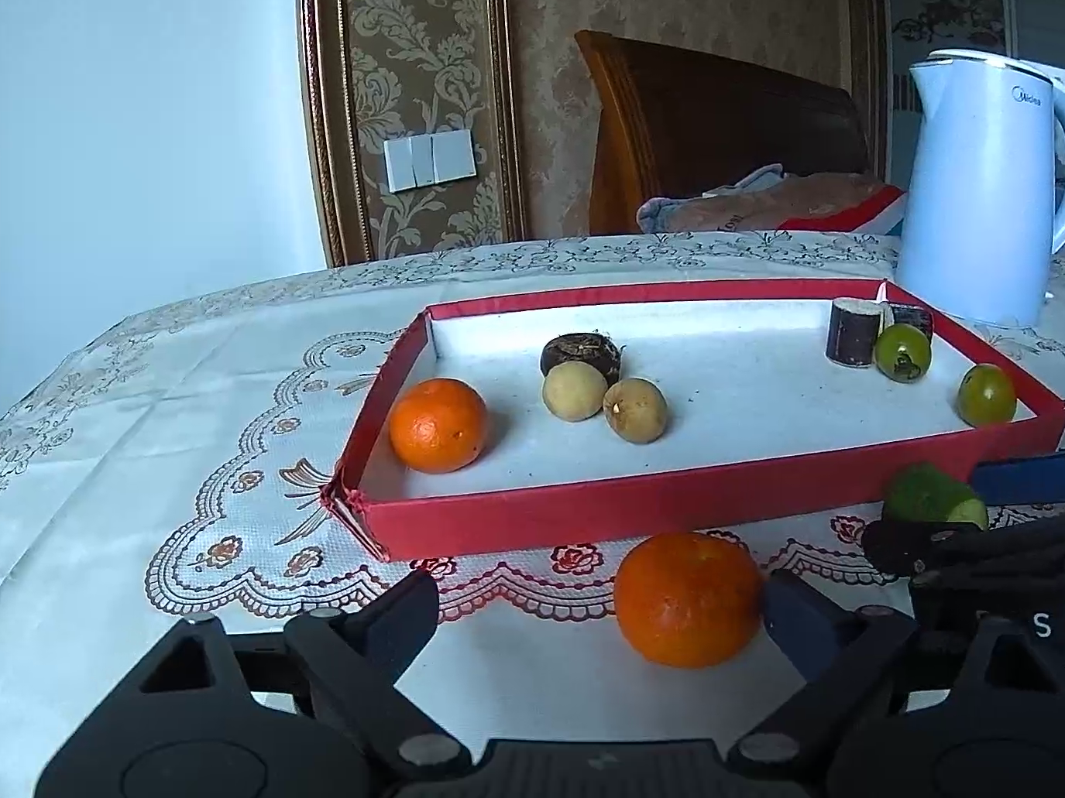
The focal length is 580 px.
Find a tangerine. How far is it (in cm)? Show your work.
Pixel: (438, 424)
Edge pixels: (388, 431), (488, 420)
Span in the image = sqrt((488 - 388)^2 + (431 - 420)^2) = 101 px
True span ≈ 4.2 cm
Distance = focal length * true span / span in the image = 580 * 4.2 / 101 = 24.1 cm
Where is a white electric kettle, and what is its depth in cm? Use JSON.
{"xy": [987, 188], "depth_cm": 35.5}
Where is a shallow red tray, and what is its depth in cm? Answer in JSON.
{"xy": [576, 502], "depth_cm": 18.6}
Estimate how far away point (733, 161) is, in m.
1.426
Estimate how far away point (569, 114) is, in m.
1.116
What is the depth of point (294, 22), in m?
0.598
